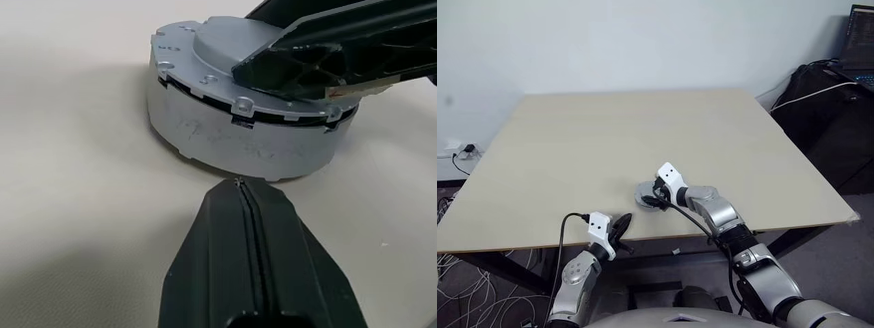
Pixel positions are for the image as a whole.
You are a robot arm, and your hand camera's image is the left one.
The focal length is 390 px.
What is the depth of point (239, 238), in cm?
6.7
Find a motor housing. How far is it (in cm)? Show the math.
Position in the image: (237, 144)
Opposite edges: (148, 75), (352, 120)
Size in pixels = √((352 - 148)² + (120 - 75)²) = 209 px
Physical size ≈ 8.1 cm
Distance from the camera = focal length × physical size / size in pixels = 390 × 8.1 / 209 = 15.1 cm
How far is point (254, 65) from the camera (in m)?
0.131
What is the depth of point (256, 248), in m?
0.066
